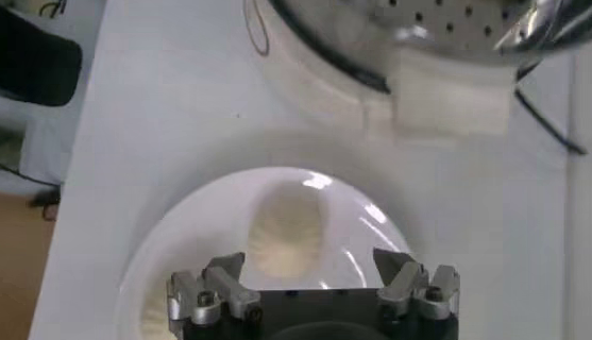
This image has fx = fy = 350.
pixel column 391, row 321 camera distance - 14.7 cm
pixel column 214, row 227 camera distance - 36.2 cm
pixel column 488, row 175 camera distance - 44.0 cm
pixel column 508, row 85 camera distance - 21.9 cm
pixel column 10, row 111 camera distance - 82.0 cm
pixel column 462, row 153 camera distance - 43.9 cm
